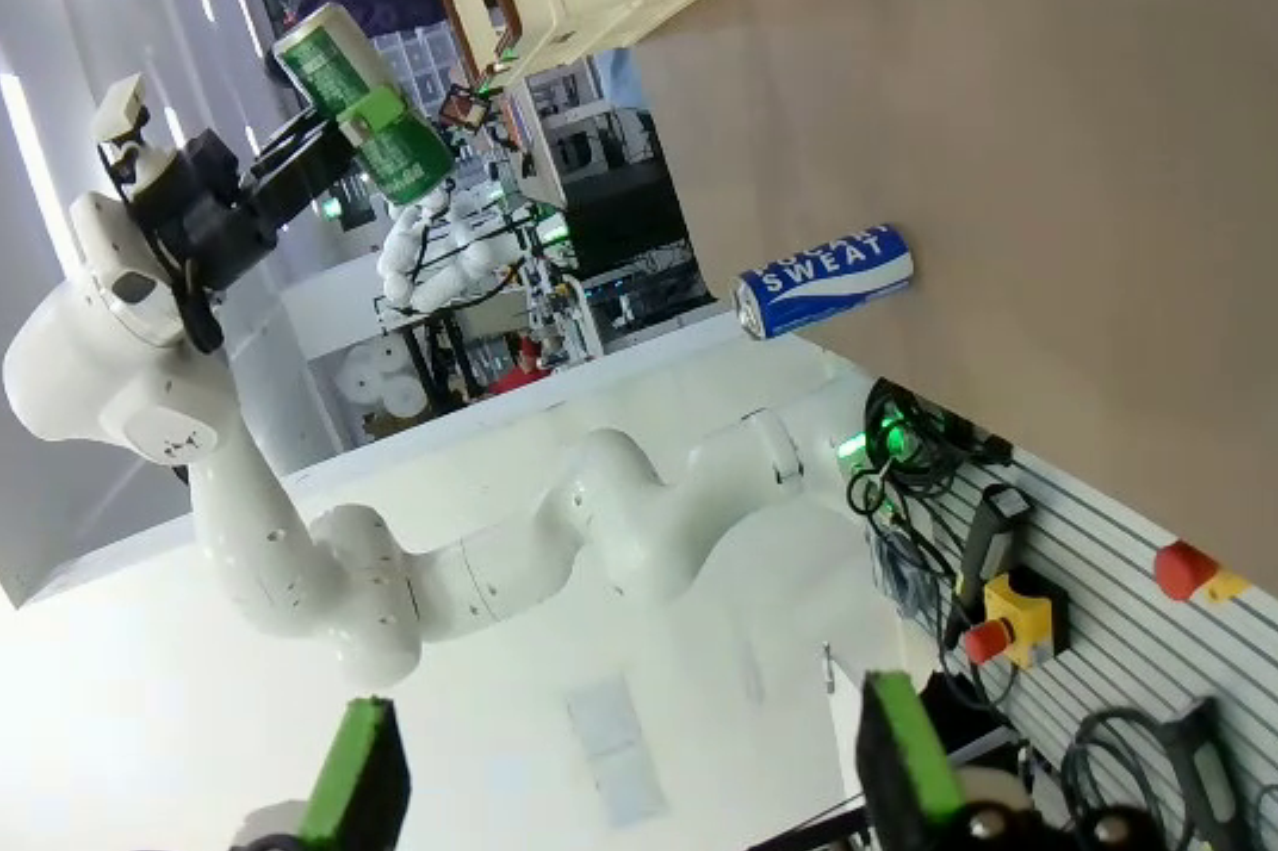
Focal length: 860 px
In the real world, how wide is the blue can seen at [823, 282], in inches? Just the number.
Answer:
2.1
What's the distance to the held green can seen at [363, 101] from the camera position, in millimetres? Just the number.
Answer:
486
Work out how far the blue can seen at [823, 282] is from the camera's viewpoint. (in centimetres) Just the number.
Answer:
59.9
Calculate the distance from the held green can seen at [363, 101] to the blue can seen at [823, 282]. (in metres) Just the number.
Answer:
0.342
